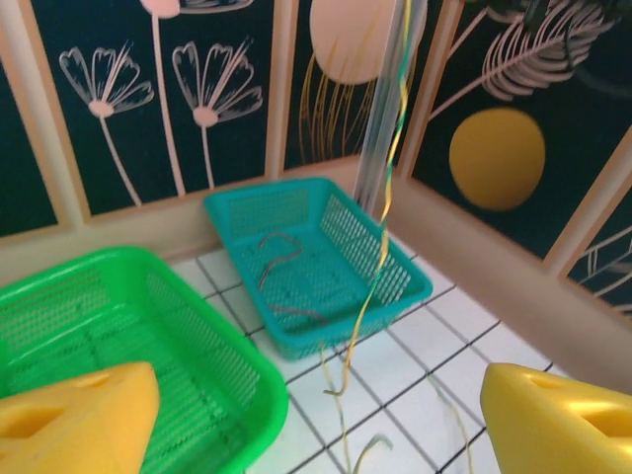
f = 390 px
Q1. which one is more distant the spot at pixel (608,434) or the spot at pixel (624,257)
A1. The spot at pixel (624,257).

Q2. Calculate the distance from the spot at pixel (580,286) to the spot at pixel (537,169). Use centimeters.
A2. 20.1 centimeters.

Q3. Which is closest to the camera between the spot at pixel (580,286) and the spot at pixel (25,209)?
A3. The spot at pixel (25,209).

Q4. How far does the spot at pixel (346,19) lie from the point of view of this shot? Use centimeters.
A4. 66.2 centimeters.

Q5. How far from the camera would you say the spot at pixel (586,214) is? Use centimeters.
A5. 58.8 centimeters.

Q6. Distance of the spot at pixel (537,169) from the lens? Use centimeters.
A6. 62.7 centimeters.

